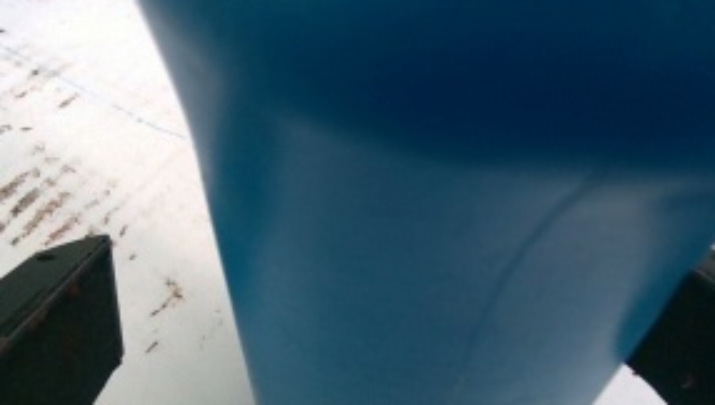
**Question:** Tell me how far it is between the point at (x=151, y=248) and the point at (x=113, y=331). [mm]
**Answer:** 114 millimetres

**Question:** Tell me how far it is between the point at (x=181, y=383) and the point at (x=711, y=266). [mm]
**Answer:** 142 millimetres

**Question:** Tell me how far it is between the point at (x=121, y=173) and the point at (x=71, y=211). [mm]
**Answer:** 25 millimetres

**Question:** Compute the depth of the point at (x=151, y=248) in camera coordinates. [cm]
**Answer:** 19.6 centimetres

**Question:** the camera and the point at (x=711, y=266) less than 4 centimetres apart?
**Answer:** No

